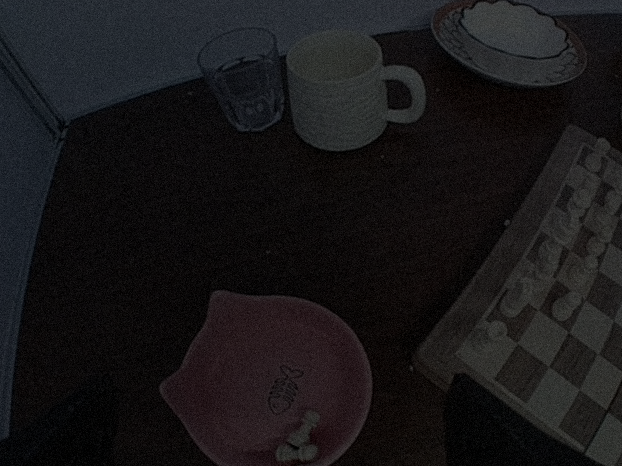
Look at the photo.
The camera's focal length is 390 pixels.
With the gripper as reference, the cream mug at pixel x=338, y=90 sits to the right.
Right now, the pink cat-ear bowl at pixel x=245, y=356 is 19 cm from the gripper tips.
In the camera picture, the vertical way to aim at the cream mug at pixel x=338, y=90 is up.
